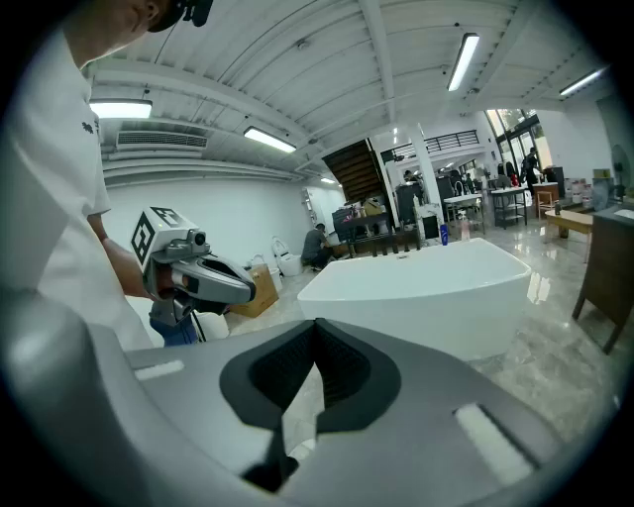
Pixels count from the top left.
- What's the range from the camera to the tub at (426, 297)?
- roughly 0.64m
- Quick one: depth of the spot at pixel (217, 198)?
- roughly 2.58m
- The tub at (426, 297) is how far from the spot at pixel (426, 273)?
- roughly 0.68m
